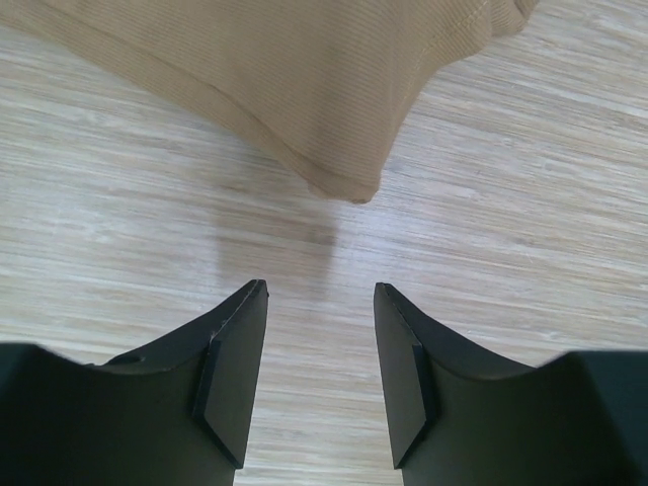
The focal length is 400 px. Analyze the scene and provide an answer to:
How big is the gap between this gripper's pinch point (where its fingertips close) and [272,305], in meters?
0.055

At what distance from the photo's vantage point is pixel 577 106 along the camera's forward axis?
0.625 feet

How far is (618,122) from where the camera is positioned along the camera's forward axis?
195mm

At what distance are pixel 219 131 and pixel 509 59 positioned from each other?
13.6cm

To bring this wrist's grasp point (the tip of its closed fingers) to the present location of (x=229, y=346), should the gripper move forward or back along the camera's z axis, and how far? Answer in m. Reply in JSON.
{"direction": "back", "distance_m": 0.056}

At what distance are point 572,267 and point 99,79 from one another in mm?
247

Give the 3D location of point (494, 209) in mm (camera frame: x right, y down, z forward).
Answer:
(85, -17, 199)

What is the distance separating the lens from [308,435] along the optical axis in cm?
22.0

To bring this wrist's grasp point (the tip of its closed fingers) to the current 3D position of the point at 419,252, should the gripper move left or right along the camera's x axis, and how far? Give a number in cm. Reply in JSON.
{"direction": "right", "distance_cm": 5.0}

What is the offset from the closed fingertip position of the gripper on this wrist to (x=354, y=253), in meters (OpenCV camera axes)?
(0.017, -0.013, 0.046)

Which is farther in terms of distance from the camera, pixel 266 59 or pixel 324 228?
pixel 324 228

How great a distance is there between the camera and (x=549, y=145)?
0.635ft

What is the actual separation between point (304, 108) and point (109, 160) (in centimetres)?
9.3

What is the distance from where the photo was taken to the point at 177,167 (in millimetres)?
174

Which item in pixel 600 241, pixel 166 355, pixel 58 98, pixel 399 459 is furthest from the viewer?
pixel 600 241

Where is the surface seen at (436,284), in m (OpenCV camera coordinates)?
(0.058, 0.021, 0.205)

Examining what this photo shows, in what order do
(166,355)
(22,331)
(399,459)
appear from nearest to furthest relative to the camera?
(166,355), (399,459), (22,331)

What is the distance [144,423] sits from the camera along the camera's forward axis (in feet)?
0.185

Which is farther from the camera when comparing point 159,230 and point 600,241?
point 600,241

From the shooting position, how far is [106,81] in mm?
162

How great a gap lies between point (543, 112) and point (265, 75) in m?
0.135

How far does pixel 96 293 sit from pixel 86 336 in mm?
23

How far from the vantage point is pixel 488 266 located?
8.14 inches

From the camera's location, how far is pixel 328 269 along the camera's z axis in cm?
19.6

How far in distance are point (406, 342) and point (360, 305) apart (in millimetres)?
112

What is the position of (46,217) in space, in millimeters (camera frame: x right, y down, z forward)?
(-123, -11, 173)
